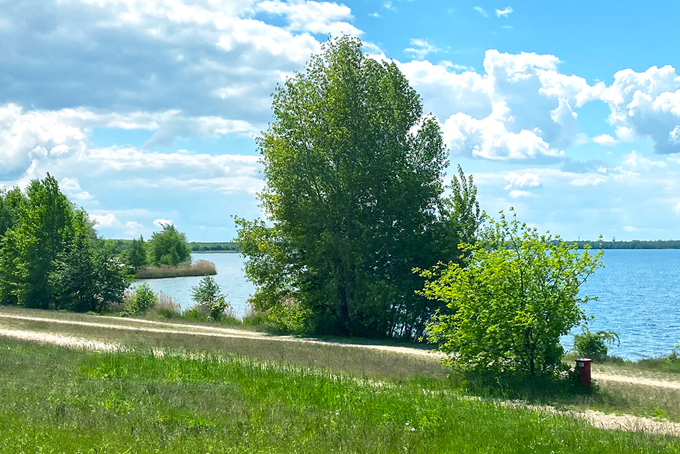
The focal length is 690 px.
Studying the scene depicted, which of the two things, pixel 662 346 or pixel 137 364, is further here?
pixel 662 346

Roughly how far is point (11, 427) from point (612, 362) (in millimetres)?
23310

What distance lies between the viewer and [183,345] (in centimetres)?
2635

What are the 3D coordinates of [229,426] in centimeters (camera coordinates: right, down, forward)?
(-182, 331, 1168)

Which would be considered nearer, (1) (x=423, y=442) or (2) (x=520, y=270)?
(1) (x=423, y=442)

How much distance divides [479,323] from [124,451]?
13.5m

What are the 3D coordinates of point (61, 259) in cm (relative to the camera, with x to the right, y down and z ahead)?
(-2163, 253, 5566)

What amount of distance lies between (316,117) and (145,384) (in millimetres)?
24864

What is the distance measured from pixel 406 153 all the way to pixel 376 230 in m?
4.74

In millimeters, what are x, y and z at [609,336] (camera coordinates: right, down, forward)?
(11173, 4536, 27739)

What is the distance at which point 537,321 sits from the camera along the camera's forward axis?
20011mm

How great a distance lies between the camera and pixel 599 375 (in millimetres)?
22861

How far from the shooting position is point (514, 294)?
20.8m

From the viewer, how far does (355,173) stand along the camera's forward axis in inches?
1454

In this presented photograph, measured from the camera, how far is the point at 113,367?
19.2m

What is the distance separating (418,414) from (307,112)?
2721cm

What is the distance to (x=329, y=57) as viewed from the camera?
129 feet

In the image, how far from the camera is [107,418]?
11.8 meters

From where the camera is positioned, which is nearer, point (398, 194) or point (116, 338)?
point (116, 338)

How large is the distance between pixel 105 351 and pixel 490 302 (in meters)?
12.4

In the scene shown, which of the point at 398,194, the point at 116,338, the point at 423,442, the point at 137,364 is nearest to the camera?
the point at 423,442

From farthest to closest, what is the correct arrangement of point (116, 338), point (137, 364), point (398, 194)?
point (398, 194), point (116, 338), point (137, 364)

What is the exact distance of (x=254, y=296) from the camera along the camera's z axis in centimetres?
3996
